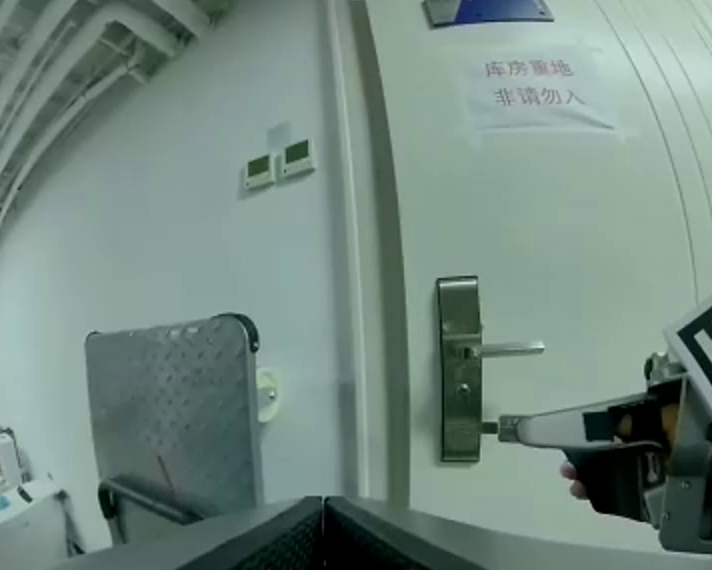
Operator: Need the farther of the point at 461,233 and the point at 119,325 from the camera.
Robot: the point at 119,325
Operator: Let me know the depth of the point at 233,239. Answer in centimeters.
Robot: 75.2 centimeters
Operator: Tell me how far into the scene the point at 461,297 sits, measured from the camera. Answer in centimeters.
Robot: 52.0 centimeters
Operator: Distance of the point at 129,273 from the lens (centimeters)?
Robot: 89.1 centimeters
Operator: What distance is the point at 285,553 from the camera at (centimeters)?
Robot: 6.3 centimeters
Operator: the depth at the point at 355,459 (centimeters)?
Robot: 57.1 centimeters
